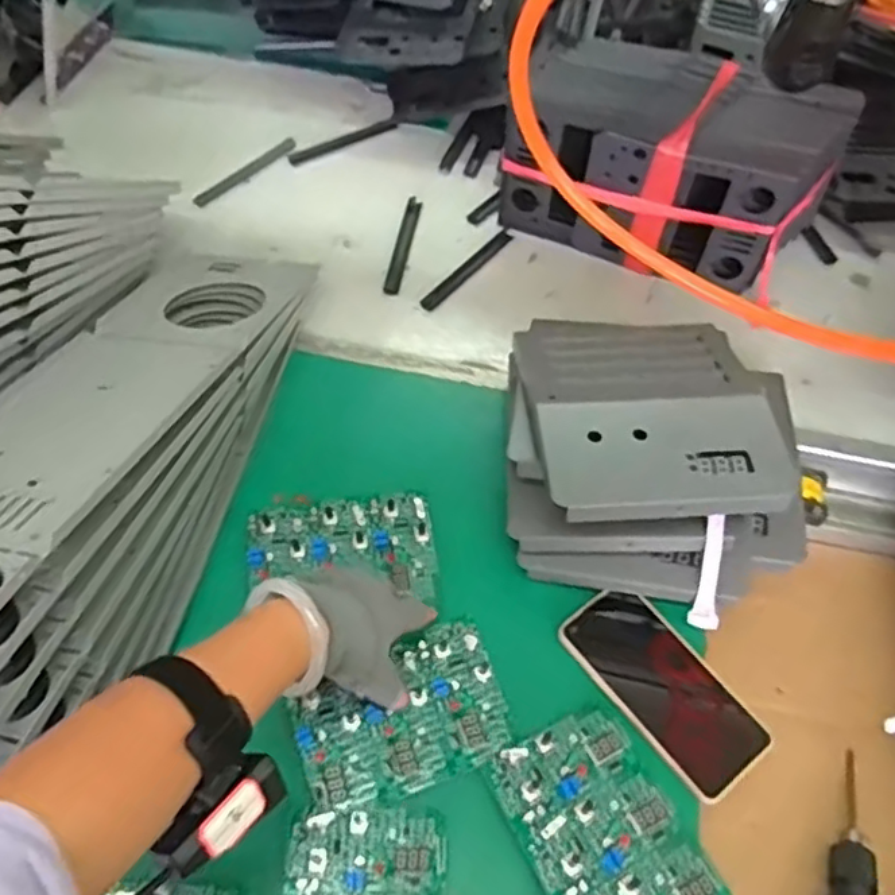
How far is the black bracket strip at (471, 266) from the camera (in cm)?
82.6
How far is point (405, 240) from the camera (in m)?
0.84
